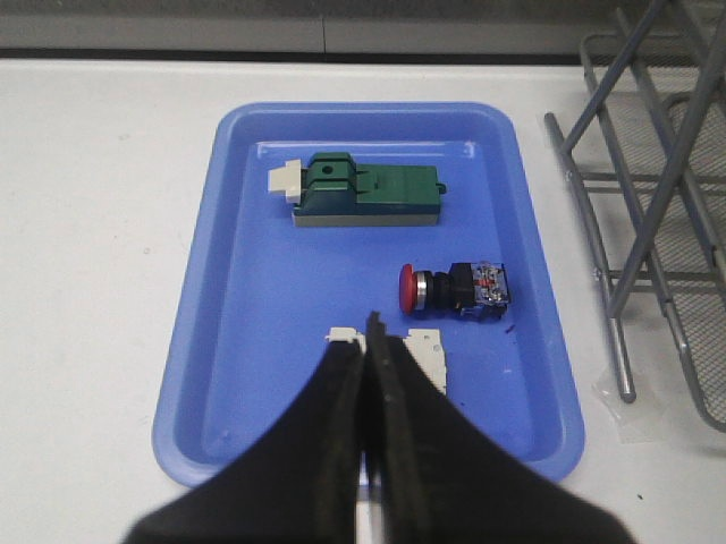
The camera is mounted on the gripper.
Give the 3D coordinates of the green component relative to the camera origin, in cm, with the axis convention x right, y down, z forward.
[-1.3, -4.1, 42.6]
